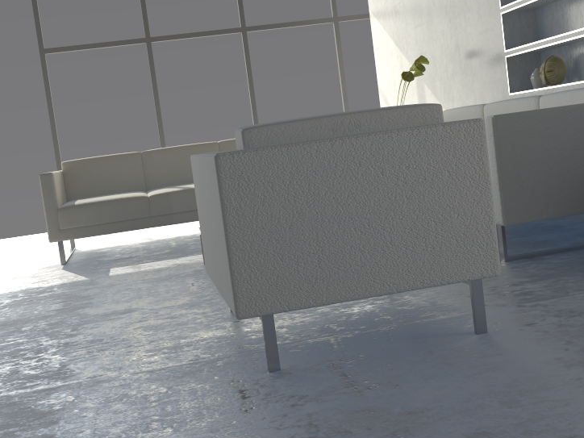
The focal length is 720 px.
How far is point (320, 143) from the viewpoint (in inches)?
73.9

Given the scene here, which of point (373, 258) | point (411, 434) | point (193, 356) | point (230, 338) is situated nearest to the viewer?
point (411, 434)

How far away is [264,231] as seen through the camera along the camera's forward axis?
6.11 feet

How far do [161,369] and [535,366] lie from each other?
3.28 feet

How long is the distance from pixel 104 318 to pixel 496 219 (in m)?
1.61

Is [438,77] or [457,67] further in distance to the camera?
[438,77]

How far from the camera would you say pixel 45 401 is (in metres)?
1.88

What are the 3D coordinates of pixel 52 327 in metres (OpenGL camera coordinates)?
(-0.93, -0.42, -2.75)

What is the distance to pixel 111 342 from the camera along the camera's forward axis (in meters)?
2.41

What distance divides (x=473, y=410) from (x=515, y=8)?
3122mm

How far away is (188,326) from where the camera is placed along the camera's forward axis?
251cm

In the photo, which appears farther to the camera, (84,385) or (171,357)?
(171,357)

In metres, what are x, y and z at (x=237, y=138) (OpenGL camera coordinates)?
(-0.15, 0.22, -1.98)

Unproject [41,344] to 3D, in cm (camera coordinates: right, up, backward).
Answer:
(-89, -44, -250)

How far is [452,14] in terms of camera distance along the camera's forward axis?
190 inches

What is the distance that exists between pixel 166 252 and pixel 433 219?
2.73m

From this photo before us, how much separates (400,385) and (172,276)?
204cm

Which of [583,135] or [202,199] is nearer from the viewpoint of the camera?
[202,199]

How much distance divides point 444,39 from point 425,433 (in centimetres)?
401

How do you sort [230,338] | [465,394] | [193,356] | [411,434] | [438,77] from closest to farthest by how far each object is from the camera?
[411,434], [465,394], [193,356], [230,338], [438,77]

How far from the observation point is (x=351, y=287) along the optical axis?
1.93 meters

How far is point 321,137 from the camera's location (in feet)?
6.37

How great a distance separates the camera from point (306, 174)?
1875 mm
